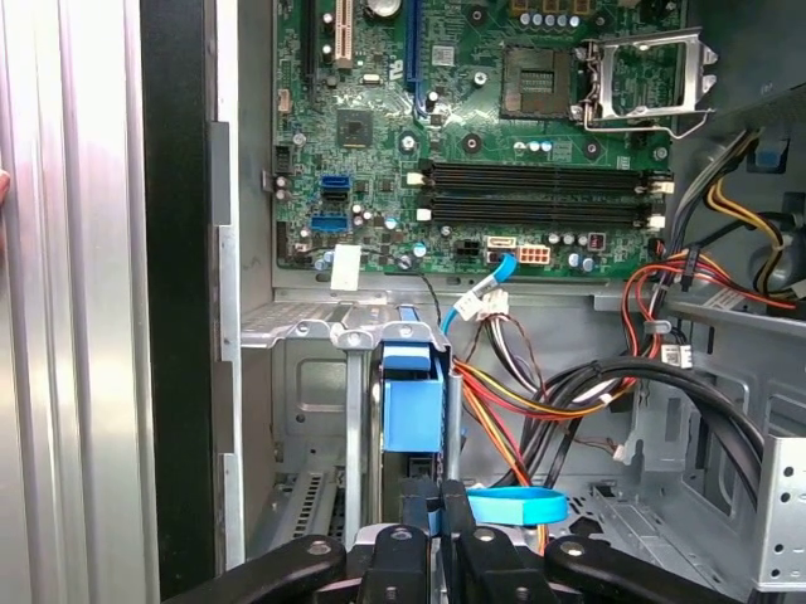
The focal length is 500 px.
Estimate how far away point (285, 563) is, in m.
0.100
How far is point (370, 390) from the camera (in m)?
0.192
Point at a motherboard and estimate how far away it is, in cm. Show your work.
Location: (435, 147)
Edges: (275, 139), (669, 139)
Apparent size = 669 − 275 = 394 px
Actual size ≈ 24.6 cm
Depth = focal length × actual size / apparent size = 500 × 24.6 / 394 = 31.2 cm
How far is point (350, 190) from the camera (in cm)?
30.8
